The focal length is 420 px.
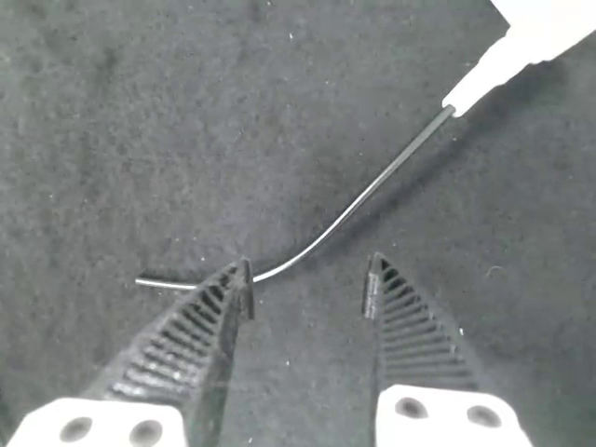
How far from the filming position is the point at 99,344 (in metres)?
0.161

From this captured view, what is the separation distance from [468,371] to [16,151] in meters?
0.171

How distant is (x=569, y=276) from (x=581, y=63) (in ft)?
0.231

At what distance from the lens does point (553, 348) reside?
14.3cm

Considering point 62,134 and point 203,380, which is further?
point 62,134

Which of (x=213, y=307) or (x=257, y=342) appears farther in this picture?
(x=257, y=342)

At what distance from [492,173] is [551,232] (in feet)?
0.090

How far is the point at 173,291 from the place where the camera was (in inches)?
6.18

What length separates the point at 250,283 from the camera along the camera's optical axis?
124 millimetres

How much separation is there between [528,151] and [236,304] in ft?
0.355

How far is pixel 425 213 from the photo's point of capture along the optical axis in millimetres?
146

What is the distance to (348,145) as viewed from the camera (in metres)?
0.149

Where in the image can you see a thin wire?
[382,182]

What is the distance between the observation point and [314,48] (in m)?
0.150

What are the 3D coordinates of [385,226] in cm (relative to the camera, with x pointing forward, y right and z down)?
(14.8, 3.2, 0.3)

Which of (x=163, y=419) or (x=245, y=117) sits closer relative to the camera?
(x=163, y=419)

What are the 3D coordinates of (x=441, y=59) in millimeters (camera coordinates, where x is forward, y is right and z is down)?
(145, 51, -54)

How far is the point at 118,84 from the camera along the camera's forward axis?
15.8 centimetres
